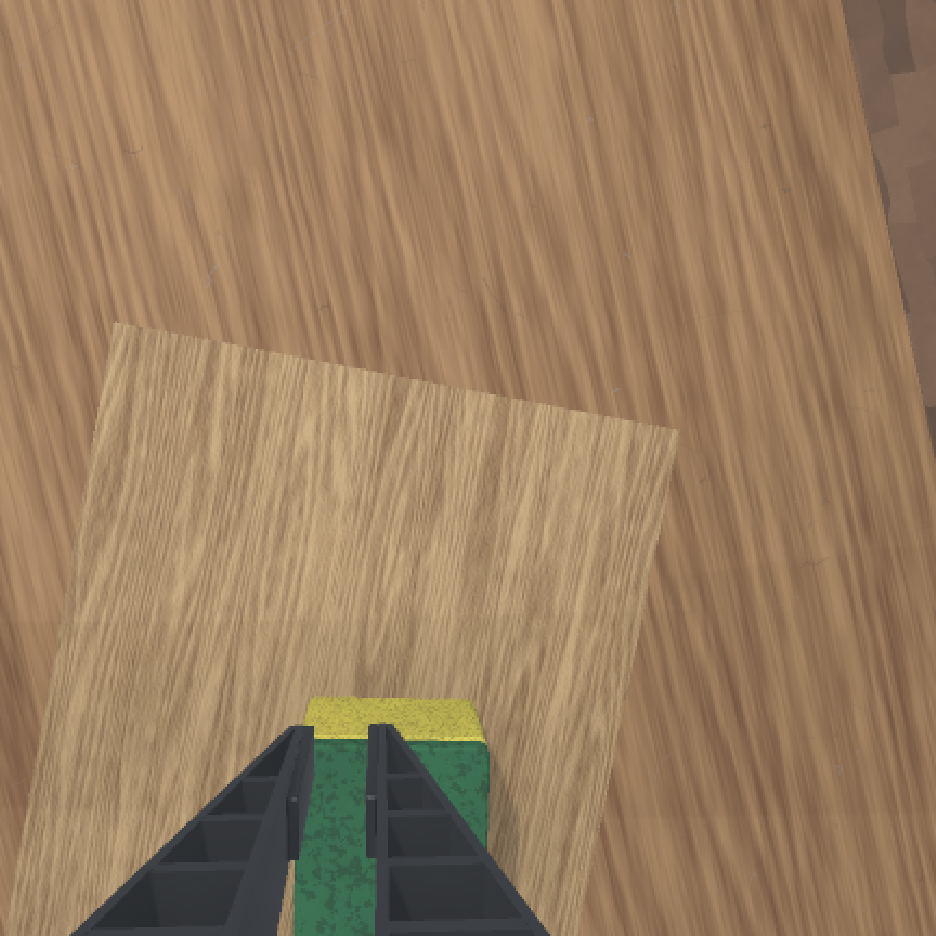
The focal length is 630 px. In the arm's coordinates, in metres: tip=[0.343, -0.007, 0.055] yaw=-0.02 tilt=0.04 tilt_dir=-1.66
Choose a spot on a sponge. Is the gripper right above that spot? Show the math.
Sponge: at (341, 798)
Going straight down, the gripper lands at: (360, 583)
Error right in the image ≈ -0.008 m
Error up in the image ≈ -0.068 m
Image right, in the arm's axes = (cos(yaw), sin(yaw)) = (cos(-0.02), sin(-0.02)) = (1.000, -0.020)
Image up, in the arm's axes = (-sin(yaw), cos(yaw)) = (0.020, 1.000)
Move = error right × image right + error up × image up = -0.008 × (1.000, -0.020) + (-0.068) × (0.020, 1.000) = (-0.009, -0.068) m
New position = tip + move = (0.343, -0.007) + (-0.009, -0.068) = (0.334, -0.075) m
Length of the move = √((-0.009)² + (-0.068)²) = 0.069 m
Lined up (within 0.02 m)? 0.069 ≥ 0.02, so no
